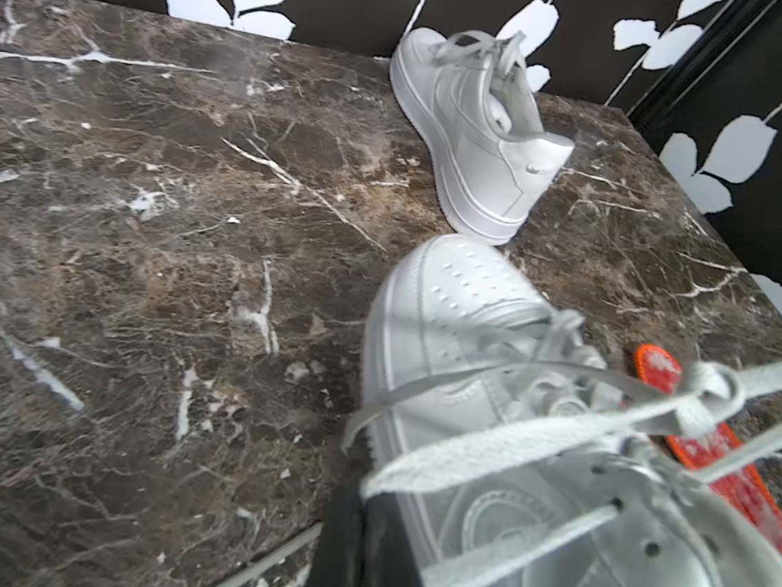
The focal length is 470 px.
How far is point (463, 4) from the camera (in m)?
0.578
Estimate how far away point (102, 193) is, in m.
0.336
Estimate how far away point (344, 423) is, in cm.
29.9
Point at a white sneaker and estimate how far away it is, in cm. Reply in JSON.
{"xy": [459, 85], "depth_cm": 44.3}
